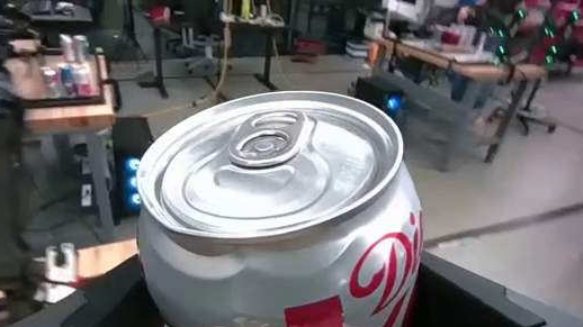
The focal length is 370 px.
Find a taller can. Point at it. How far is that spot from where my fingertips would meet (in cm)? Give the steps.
Where the fingertips would meet: pixel (289, 261), depth: about 10.9 cm
Taller can: pixel (280, 223), depth: about 6.5 cm
Forward = object depth - fingertip depth = 6.5 - 10.9 = -4.4 cm
Right of the fingertips: about -0.6 cm
Down from the fingertips: about -1.4 cm
Distance = sqrt(forward^2 + right^2 + down^2) = sqrt((-4.4)^2 + (-0.6)^2 + (-1.4)^2) = 4.7 cm
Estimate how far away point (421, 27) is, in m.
3.199
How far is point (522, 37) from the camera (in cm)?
283.9
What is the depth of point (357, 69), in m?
5.522
